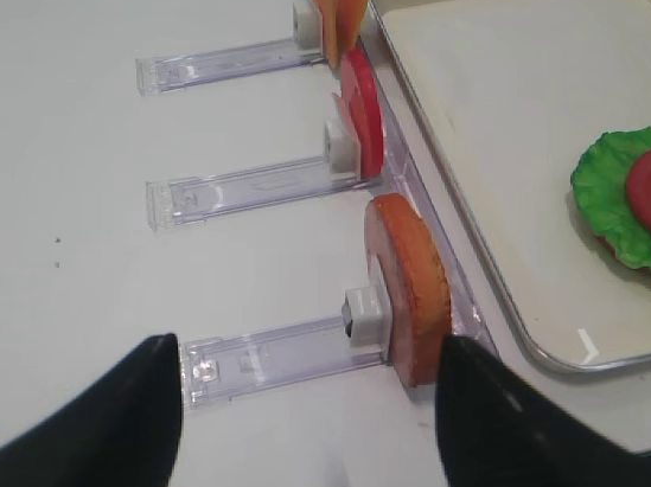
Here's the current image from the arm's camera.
Lining my fingers up with the green lettuce leaf at pixel 602,171 takes a sideways move of 0.190 meters right.
